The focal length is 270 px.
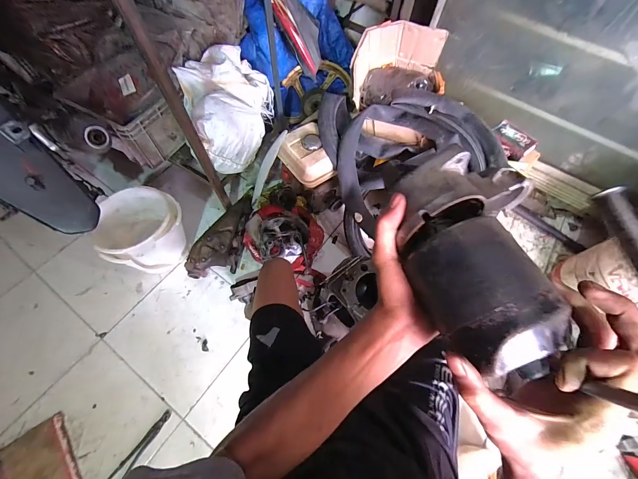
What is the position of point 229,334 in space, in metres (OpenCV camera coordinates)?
(-0.311, 0.329, 0.951)

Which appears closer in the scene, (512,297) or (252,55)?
(512,297)

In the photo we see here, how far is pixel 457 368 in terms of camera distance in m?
0.19

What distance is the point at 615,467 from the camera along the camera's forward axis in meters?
0.82

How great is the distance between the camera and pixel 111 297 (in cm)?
98.7

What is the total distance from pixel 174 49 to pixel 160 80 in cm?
39.7

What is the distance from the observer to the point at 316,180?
96.3 centimetres

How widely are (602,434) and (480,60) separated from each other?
1313mm

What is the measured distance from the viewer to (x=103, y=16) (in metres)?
0.94

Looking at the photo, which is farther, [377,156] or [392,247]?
[377,156]

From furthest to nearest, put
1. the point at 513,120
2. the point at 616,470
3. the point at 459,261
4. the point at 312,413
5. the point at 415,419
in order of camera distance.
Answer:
the point at 513,120 > the point at 616,470 > the point at 415,419 > the point at 312,413 > the point at 459,261

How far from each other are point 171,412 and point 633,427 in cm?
134.0

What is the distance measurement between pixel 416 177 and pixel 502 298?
119mm

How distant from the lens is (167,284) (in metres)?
1.01

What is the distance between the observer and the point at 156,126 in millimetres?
901

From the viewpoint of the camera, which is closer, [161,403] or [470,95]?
[161,403]

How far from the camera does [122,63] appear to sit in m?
0.87

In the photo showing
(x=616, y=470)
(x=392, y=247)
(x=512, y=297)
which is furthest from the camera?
(x=616, y=470)

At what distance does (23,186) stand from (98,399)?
687mm

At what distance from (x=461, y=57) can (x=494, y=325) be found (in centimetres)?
119.4

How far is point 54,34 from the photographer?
861 mm

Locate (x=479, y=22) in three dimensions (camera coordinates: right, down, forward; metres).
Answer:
(0.543, -0.736, 0.927)

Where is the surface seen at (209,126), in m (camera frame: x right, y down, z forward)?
(-0.329, -0.339, 0.823)
